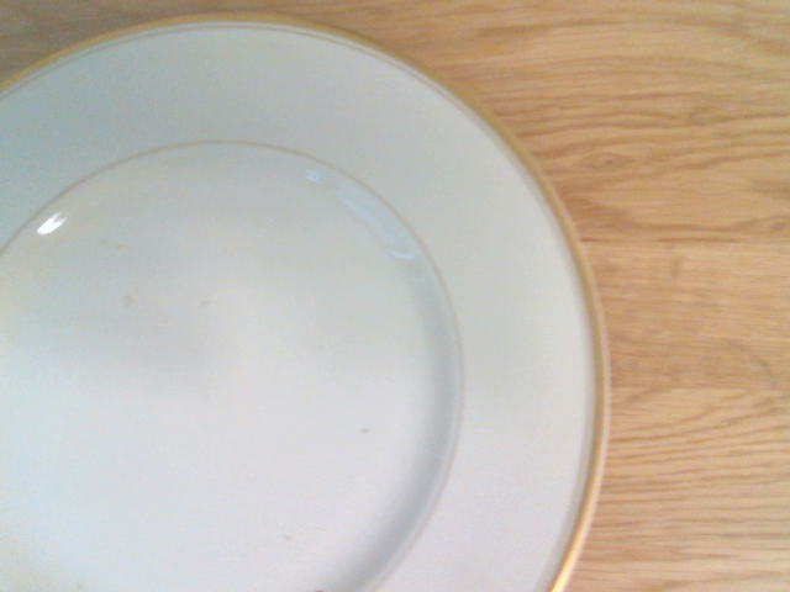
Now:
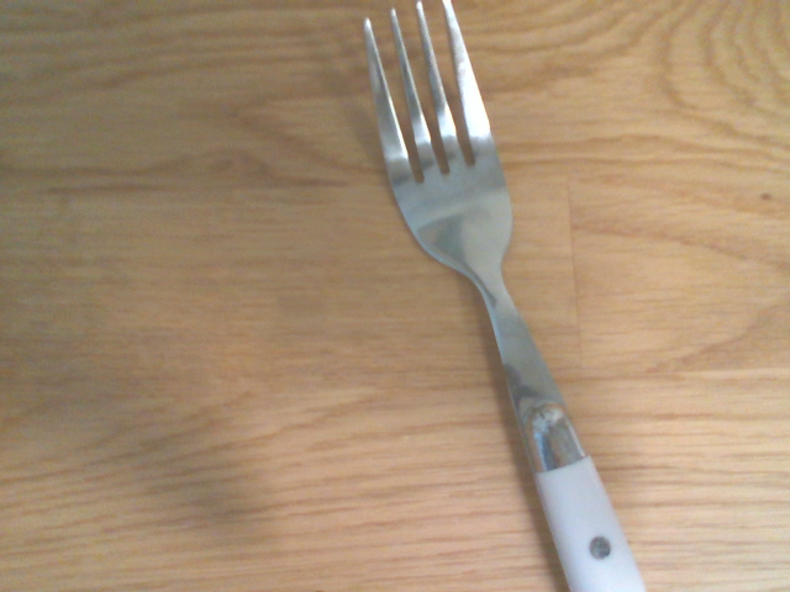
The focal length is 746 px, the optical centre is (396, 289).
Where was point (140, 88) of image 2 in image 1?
[717, 171]
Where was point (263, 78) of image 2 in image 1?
out of view
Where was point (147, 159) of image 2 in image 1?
[724, 220]
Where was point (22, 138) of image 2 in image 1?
[638, 203]
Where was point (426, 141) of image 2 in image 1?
out of view
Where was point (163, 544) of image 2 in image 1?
[751, 493]
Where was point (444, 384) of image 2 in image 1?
out of view
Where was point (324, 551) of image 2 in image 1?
out of view
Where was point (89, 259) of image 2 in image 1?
[687, 288]
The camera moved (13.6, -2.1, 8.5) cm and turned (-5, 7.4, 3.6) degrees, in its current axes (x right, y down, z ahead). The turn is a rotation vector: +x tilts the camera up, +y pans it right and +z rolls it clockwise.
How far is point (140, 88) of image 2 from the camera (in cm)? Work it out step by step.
Match in image 1: (717, 171)
Lens distortion: small
Without the rotation = (717, 171) rotated by (5, -7.4, -3.6) degrees = (603, 93)
Disparity in x = 603 - 140 = 463 px
Pixels from centre = 603 - 396 = 207 px
Depth = (focal length * move right - pixels from centre * move ahead) / disparity = (746 * 13.6 - 207 * 8.5) / 463 = (10145.6 - 1759.5) / 463 = 8386.1 / 463 = 18.1 cm
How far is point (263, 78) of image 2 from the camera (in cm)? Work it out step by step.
Match in image 1: out of view, so can't triangulate
Depth by eye ~ 18.6 cm
